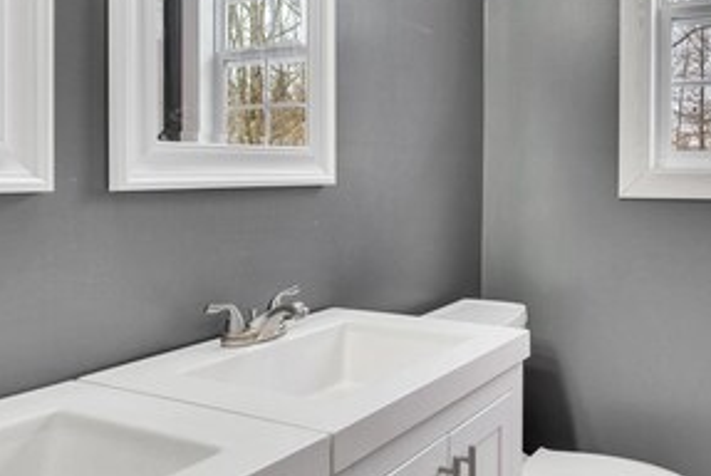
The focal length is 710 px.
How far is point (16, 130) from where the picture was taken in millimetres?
1139

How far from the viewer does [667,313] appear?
202 cm

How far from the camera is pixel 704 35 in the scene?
6.42 feet

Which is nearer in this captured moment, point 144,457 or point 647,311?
point 144,457

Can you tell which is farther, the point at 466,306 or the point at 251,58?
the point at 466,306

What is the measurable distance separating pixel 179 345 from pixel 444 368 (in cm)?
51

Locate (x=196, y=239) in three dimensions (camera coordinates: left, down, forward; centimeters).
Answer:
(29, 0, 144)

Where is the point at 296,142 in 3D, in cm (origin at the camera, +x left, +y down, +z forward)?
(12, -22, 162)

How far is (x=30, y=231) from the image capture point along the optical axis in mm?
1183

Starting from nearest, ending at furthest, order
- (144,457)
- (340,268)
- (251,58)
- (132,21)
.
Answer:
(144,457)
(132,21)
(251,58)
(340,268)

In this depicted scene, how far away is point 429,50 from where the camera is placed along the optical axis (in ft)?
6.74

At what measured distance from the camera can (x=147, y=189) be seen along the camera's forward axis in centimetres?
132

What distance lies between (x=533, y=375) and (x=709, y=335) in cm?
58

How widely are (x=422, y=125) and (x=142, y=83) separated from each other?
0.94 meters

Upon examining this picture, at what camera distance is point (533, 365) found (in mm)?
2292

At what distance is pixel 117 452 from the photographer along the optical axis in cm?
103

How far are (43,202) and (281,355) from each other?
0.52m

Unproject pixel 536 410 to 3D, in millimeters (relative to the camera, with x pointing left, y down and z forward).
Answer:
(-600, 557, 2302)

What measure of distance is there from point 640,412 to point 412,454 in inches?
48.9

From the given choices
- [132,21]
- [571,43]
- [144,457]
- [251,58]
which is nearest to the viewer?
[144,457]

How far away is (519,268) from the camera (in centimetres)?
230

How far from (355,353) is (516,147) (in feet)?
3.36
